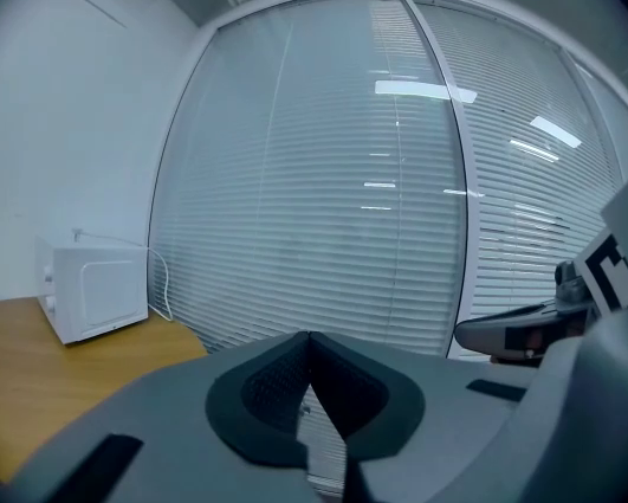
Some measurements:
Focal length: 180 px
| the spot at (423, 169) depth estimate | 34.7 centimeters |
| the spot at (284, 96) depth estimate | 43.9 centimeters |
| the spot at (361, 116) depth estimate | 38.0 centimeters |
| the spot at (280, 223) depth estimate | 45.3 centimeters |
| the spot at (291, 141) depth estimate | 43.7 centimeters |
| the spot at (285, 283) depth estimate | 45.5 centimeters |
